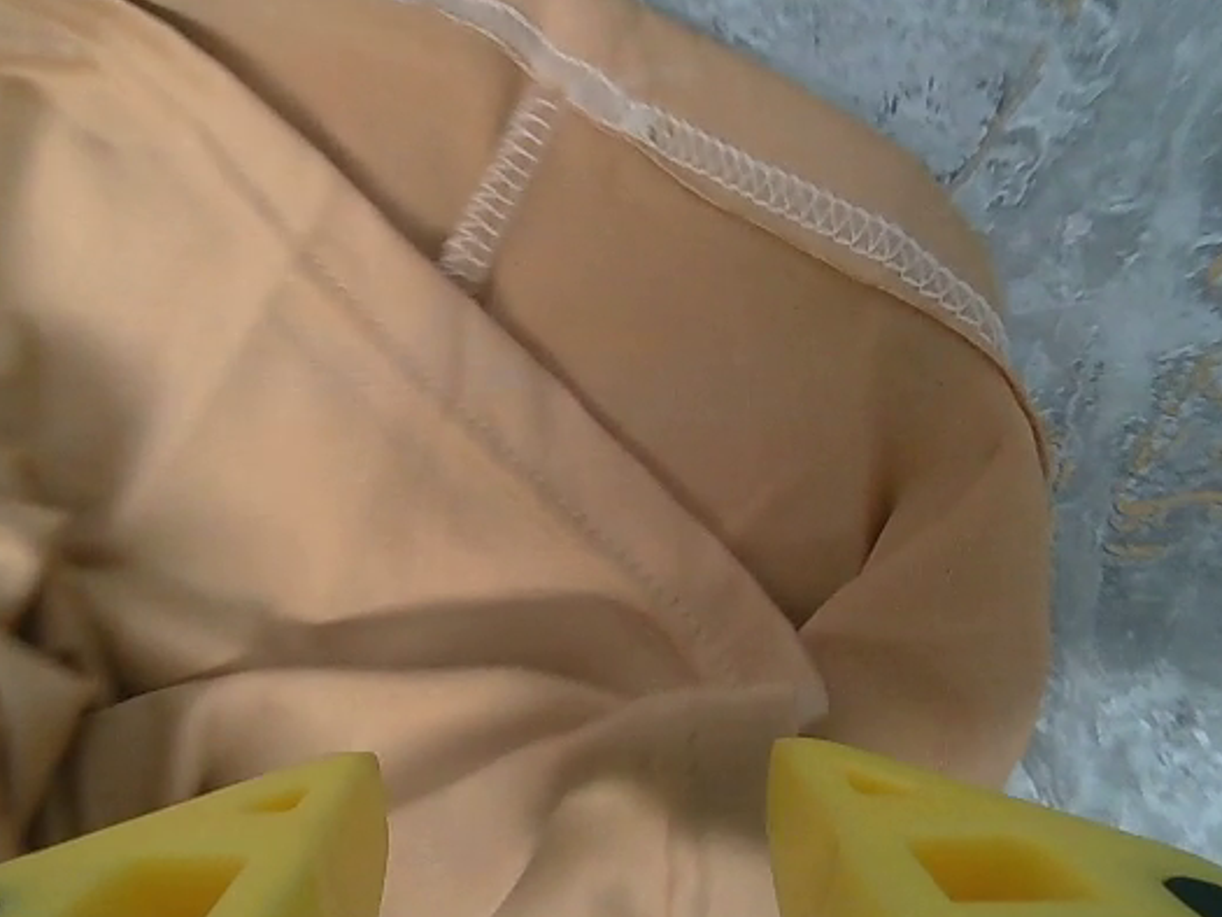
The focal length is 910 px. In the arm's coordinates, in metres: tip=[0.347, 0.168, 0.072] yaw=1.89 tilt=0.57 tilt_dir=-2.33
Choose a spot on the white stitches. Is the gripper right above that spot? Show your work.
White stitches: pixel (739, 168)
Where the gripper would land: (644, 711)
Offset right in the picture: about 0.014 m
Offset up in the picture: about 0.078 m
Picture right, in the arm's axes = (cos(yaw), sin(yaw)) = (cos(1.89), sin(1.89)) = (-0.314, 0.949)
Picture up, in the arm's axes = (-sin(yaw), cos(yaw)) = (-0.949, -0.314)
Move = offset right * picture right + offset up * picture up = 0.014 * (-0.314, 0.949) + 0.078 * (-0.949, -0.314) = (-0.078, -0.011) m
New position = tip + move = (0.347, 0.168) + (-0.078, -0.011) = (0.269, 0.157) m
Length of the move = sqrt((-0.078)^2 + (-0.011)^2) = 0.079 m
Lined up (within 0.02 m)? 0.079 >= 0.02, so no
